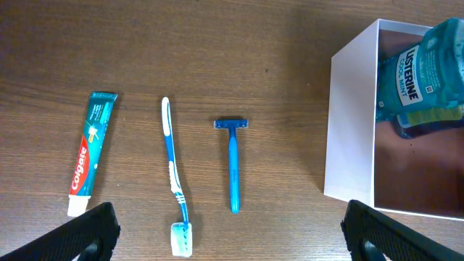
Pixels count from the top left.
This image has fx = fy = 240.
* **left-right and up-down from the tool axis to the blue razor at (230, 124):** left by 0.1 inches, then down by 2.0 inches
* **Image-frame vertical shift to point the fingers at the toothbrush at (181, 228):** down
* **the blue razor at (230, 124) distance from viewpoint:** 11.6 inches
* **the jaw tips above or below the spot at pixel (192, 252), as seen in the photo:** above
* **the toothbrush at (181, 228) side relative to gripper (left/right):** left
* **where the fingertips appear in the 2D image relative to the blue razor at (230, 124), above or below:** below
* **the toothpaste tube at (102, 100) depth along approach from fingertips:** 7.9 inches
